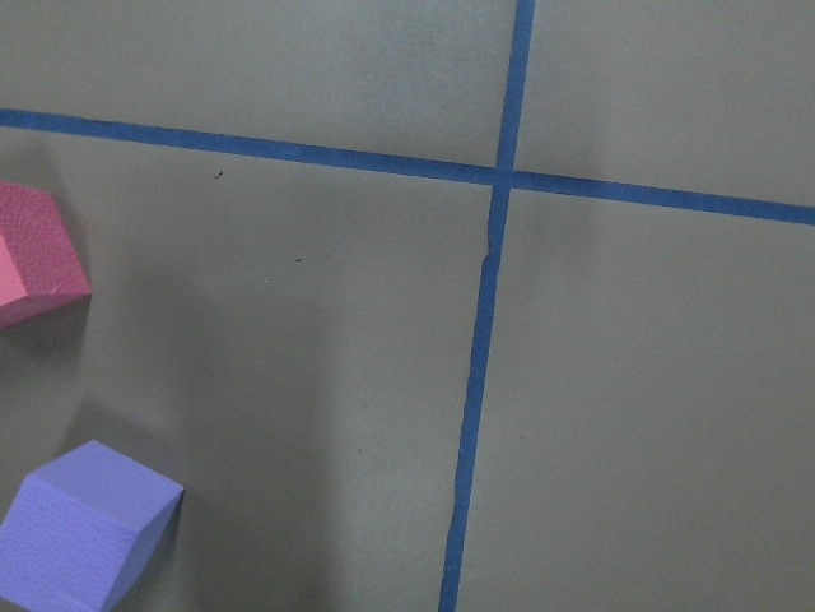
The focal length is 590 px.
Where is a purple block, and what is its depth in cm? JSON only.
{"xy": [89, 515], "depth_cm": 27.6}
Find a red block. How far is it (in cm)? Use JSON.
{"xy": [43, 277], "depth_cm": 29.0}
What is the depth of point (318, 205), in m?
0.33
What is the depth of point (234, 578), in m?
0.34
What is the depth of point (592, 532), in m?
0.34
